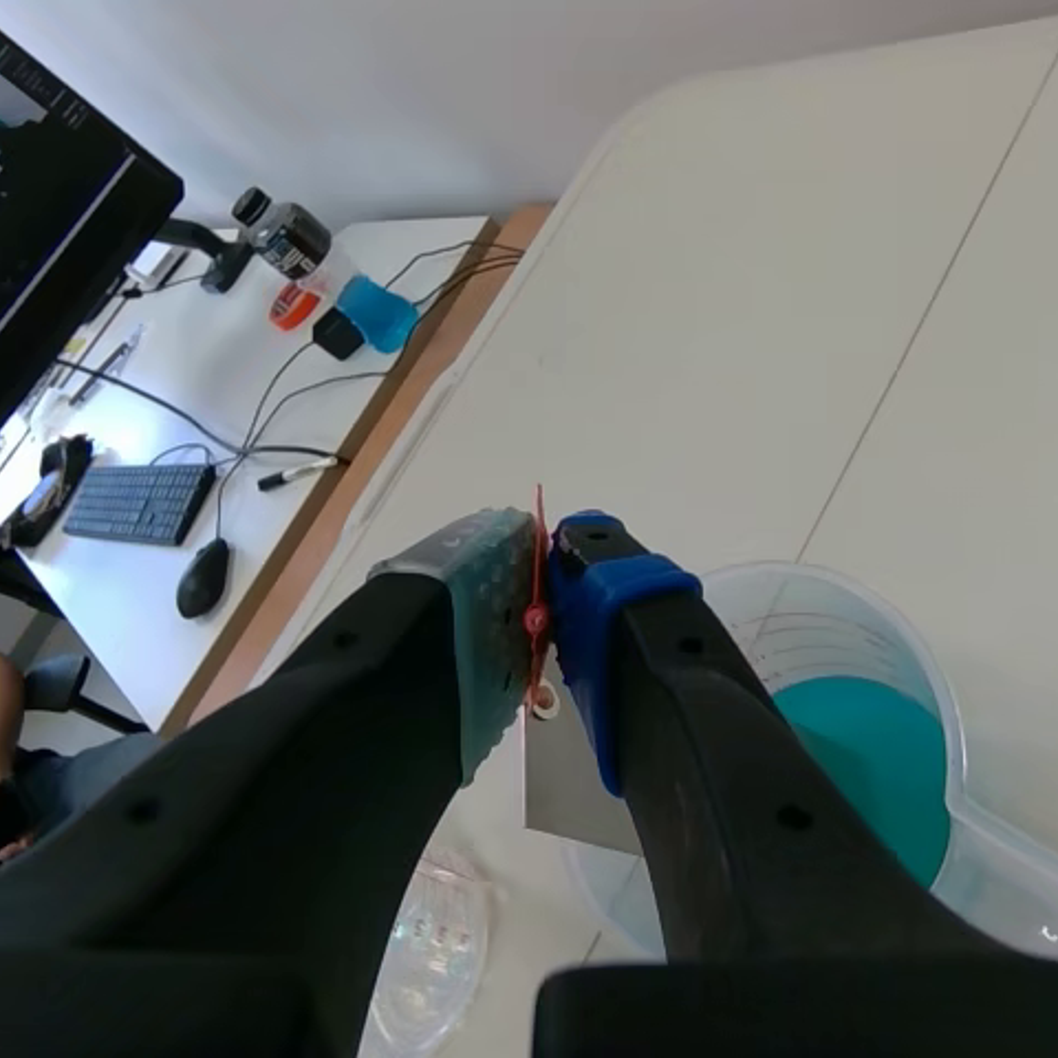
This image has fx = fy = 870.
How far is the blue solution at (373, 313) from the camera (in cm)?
93.7
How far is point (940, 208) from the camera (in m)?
0.351
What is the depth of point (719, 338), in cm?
38.9
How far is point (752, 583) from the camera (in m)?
0.213
